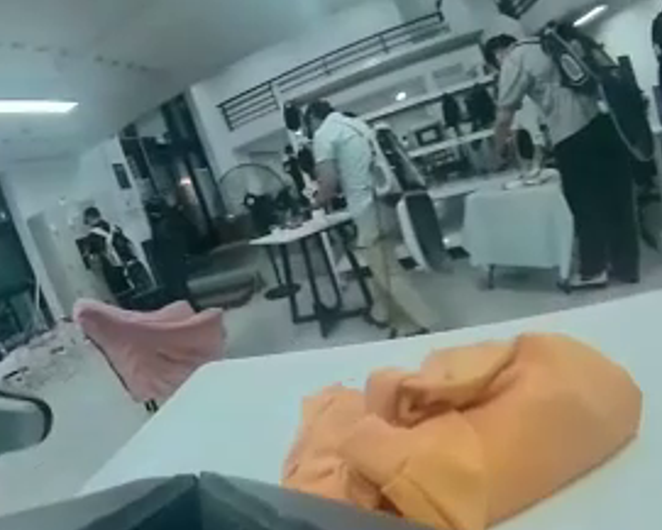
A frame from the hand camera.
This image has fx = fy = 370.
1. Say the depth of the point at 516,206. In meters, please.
2.31 metres
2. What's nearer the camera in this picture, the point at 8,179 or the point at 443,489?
The point at 443,489
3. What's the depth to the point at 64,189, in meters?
4.09 metres
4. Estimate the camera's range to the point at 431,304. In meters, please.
2.66 metres
